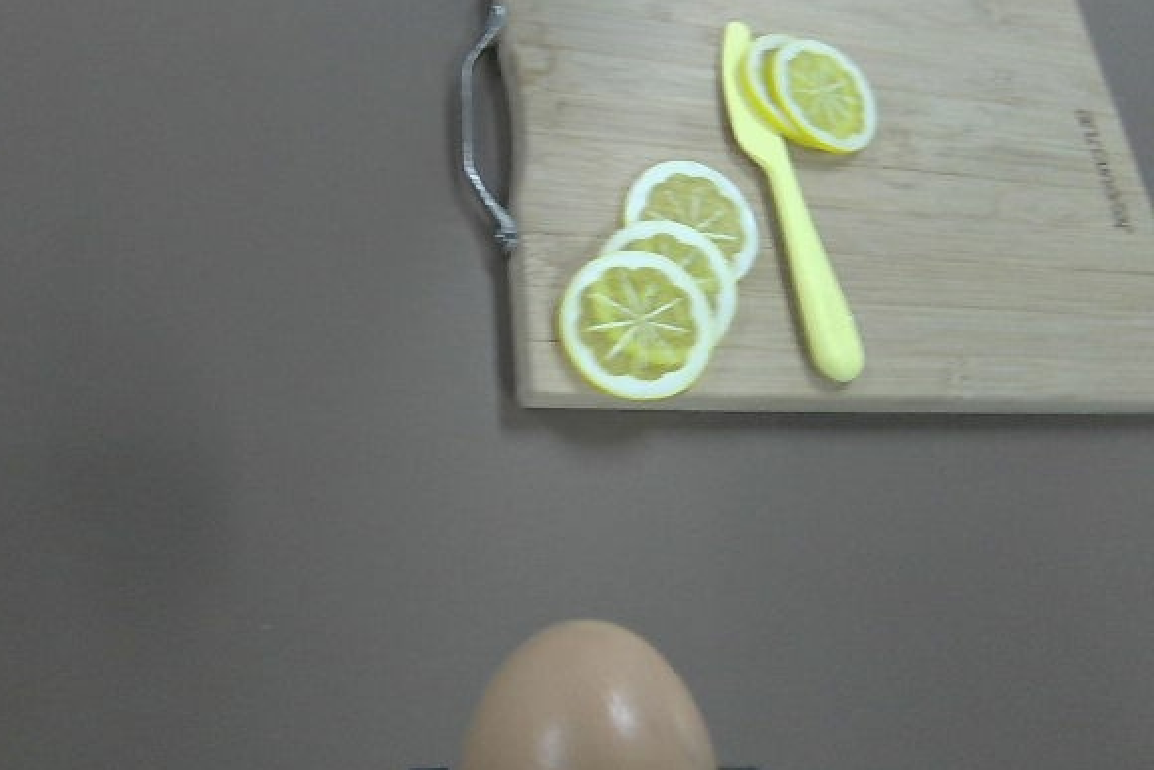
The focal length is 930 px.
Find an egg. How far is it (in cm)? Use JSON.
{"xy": [585, 711], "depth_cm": 15.2}
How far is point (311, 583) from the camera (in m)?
0.299
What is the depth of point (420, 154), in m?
0.374
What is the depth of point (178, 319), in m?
0.321
